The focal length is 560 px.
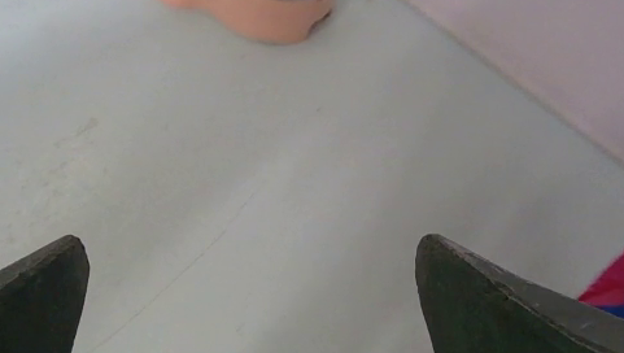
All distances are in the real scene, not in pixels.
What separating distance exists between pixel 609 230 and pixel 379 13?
367mm

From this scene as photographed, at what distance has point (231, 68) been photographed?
60.9cm

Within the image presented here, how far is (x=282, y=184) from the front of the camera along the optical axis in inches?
21.39

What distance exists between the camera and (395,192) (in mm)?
579

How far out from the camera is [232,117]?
57.1 centimetres

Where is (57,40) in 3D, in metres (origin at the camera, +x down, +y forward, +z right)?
(-0.143, 0.562, -0.268)

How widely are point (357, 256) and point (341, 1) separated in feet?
1.170

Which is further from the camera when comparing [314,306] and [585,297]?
[314,306]

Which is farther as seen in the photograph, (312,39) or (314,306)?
(312,39)

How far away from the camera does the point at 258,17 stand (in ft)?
2.042

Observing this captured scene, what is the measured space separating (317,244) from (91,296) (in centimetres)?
20.4

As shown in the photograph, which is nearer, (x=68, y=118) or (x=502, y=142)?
(x=68, y=118)

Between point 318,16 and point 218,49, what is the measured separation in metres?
0.125

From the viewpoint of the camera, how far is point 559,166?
66.9 cm

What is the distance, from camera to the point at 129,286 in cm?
44.7

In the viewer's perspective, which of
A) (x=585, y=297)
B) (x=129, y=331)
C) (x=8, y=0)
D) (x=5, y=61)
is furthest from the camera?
(x=8, y=0)

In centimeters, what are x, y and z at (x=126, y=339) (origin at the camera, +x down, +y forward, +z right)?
(12.8, 42.4, -14.6)

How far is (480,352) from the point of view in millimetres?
111

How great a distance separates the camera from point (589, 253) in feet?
1.999

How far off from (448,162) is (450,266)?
50.9 cm

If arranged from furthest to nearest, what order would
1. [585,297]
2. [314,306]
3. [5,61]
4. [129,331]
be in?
[5,61], [314,306], [129,331], [585,297]

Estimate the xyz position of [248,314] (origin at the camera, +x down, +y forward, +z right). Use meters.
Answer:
(0.116, 0.464, -0.054)

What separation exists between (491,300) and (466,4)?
68.6cm
